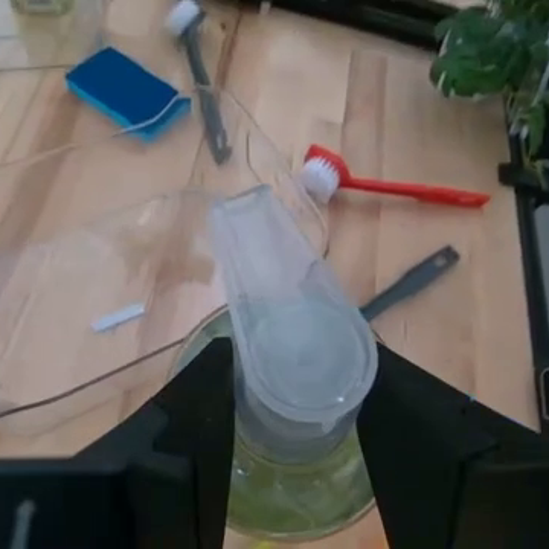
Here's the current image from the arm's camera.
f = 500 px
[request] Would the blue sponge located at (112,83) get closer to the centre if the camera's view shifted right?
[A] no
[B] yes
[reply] [A]
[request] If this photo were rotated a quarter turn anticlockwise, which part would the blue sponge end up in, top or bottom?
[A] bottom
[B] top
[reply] [A]
